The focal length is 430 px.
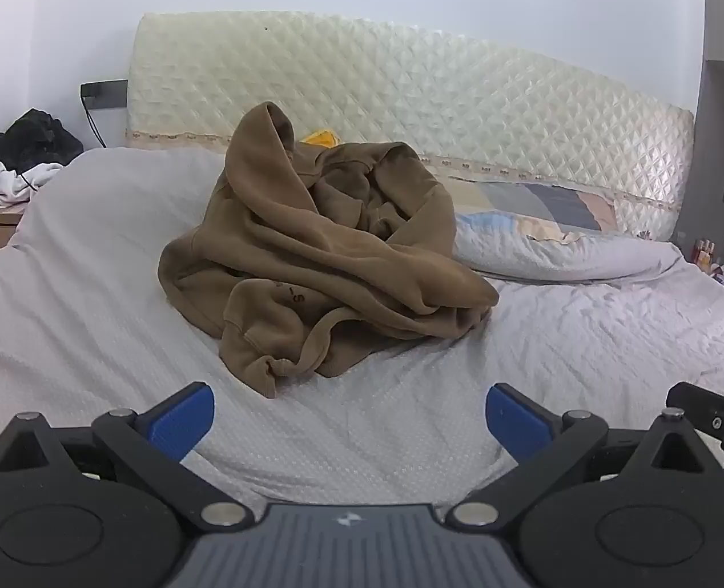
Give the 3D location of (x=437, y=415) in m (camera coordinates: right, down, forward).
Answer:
(0.072, 0.116, 0.398)

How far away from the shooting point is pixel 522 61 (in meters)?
1.02

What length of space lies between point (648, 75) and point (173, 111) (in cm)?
152.8

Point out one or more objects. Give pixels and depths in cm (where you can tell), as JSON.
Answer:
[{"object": "crumpled brown hoodie", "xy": [317, 249]}, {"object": "bed", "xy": [66, 300]}, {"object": "pillow", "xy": [551, 232], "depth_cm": 82.0}]

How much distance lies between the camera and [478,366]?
46.9 centimetres

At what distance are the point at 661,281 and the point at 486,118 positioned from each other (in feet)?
2.07

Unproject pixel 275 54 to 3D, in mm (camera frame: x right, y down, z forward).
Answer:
(-219, -613, 966)

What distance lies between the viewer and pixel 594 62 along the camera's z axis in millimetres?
1086

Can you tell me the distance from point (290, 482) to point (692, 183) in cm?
163.0

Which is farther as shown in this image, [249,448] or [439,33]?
[439,33]

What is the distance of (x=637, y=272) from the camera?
864 mm

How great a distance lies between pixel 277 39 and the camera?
952 mm

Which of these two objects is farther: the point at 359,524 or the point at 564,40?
the point at 564,40

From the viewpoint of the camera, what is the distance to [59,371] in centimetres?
33.1

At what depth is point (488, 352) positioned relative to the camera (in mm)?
491

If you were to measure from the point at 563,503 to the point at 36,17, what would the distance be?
1.64 metres

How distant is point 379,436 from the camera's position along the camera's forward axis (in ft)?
1.21
